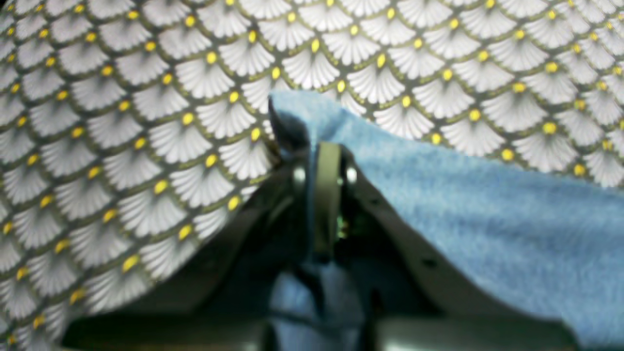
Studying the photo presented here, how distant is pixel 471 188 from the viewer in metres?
0.121

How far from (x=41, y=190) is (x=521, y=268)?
0.803 feet

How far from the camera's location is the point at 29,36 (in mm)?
163

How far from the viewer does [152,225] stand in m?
0.136

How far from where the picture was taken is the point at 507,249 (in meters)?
0.118

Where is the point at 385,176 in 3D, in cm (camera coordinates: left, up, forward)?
(-3.2, 0.1, 12.3)

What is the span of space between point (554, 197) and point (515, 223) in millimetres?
22

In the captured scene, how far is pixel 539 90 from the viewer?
0.147 m

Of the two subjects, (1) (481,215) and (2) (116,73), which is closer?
(1) (481,215)

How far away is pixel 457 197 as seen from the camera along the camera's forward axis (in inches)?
4.76

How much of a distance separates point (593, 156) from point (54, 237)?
0.936 feet

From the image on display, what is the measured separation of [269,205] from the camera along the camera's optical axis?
0.083 meters

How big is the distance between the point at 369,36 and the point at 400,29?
0.064 feet

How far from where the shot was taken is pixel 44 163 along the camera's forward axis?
0.145 meters

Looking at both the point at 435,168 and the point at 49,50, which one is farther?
the point at 49,50

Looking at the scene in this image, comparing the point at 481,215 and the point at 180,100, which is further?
the point at 180,100

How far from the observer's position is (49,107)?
0.497 feet

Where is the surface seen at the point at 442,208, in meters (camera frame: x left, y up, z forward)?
(-0.057, -0.014, 0.120)

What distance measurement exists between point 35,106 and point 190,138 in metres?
0.099

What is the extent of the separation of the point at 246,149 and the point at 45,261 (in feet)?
0.385

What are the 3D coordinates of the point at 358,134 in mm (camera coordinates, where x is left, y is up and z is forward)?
(-19, 21, 126)
